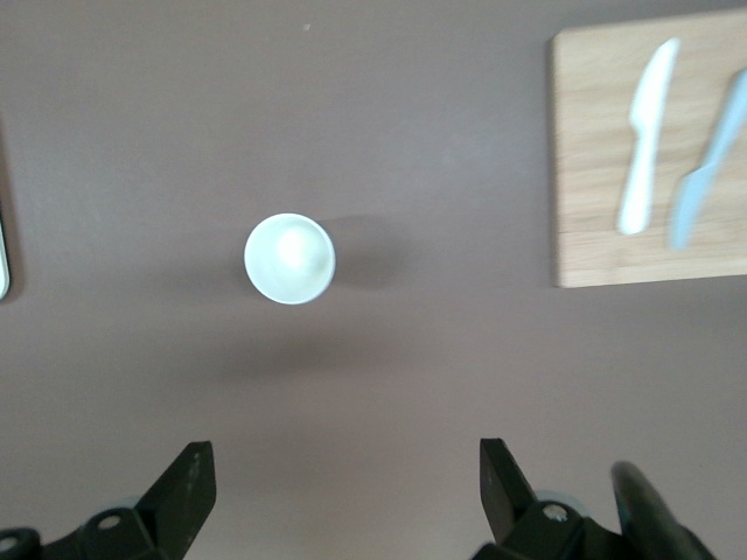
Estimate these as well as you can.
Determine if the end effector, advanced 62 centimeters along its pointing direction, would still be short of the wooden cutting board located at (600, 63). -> No
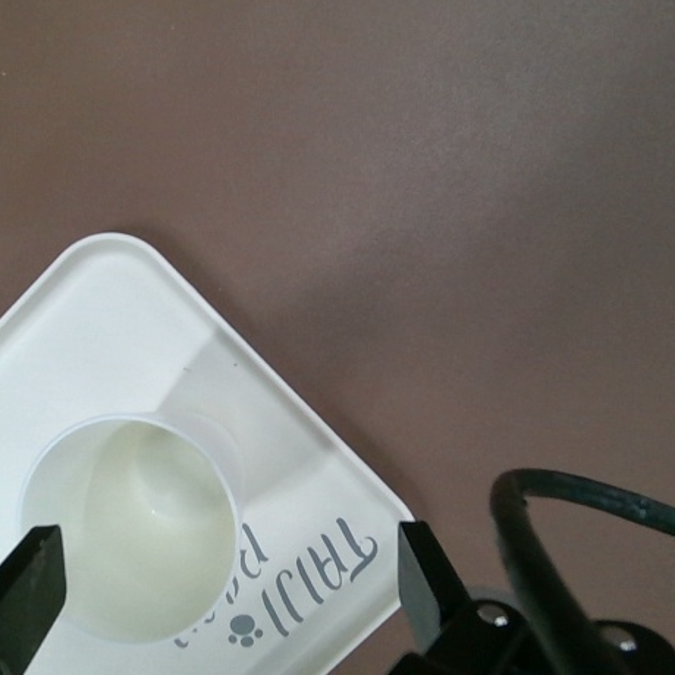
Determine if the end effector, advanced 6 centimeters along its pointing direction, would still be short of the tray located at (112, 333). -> Yes
